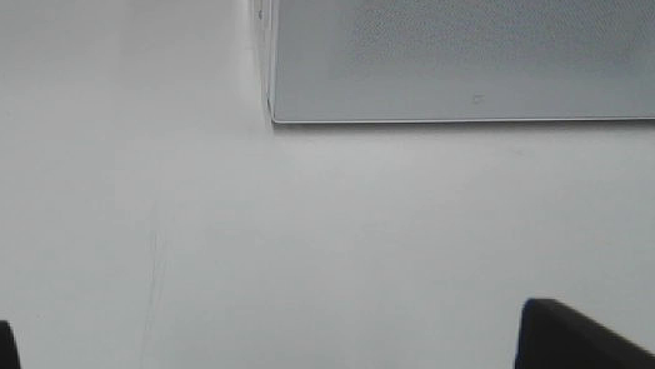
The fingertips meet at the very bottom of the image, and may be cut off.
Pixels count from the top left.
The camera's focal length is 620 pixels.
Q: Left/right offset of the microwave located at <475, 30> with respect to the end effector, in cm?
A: right by 16.4 centimetres
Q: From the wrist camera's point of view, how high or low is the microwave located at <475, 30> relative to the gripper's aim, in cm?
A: up by 2.6 centimetres
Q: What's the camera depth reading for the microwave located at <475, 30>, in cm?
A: 48.4 centimetres
